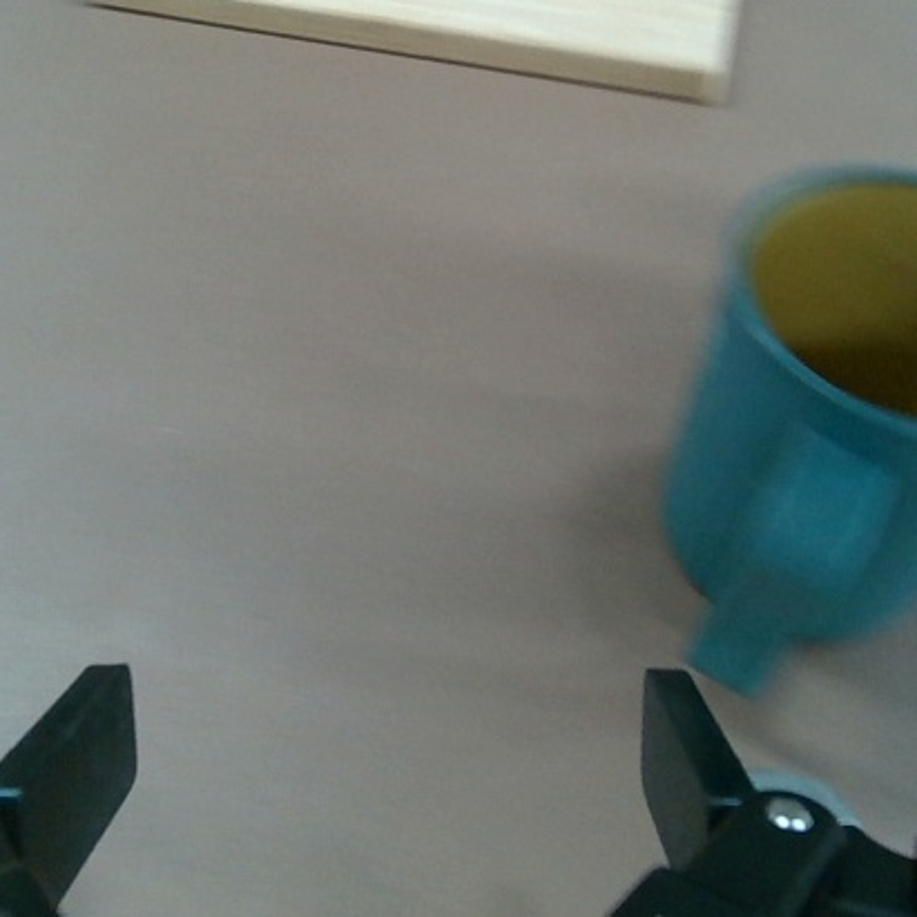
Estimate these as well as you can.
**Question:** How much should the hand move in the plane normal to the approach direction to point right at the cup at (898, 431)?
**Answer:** 9.8 cm to the right; 5.4 cm up

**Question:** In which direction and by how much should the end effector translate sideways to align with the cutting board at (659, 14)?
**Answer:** 11.6 cm to the right

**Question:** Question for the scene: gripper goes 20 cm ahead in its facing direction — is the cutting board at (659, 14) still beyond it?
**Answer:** Yes

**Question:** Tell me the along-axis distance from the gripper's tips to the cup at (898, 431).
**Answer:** Roughly 0.5 cm

